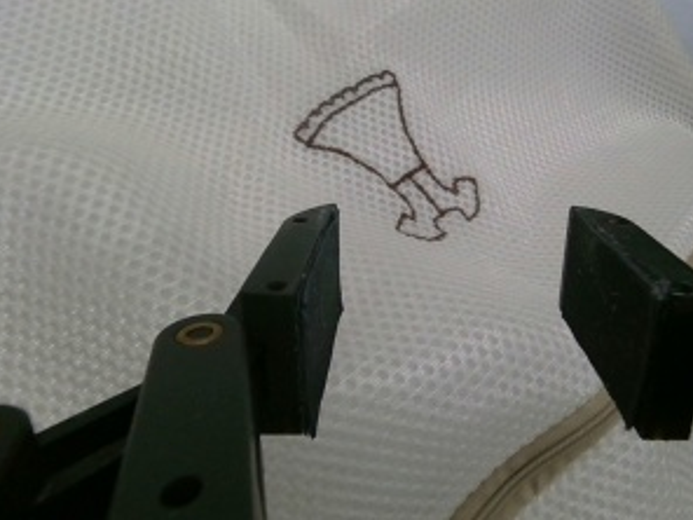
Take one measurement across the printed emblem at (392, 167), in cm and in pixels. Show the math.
Real span ≈ 7.4 cm
Edge pixels: (336, 94), (444, 235)
Span in pixels = sqrt((444 - 336)^2 + (235 - 94)^2) = 178 px
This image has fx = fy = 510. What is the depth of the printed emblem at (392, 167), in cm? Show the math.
Depth = focal length * real span / span in pixels = 510 * 7.4 / 178 = 21.2 cm
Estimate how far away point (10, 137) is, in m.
0.153
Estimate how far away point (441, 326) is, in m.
0.165
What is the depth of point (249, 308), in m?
0.076
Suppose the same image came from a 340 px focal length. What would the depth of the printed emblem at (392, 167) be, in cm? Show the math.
Depth = focal length * real span / span in pixels = 340 * 7.4 / 178 = 14.1 cm
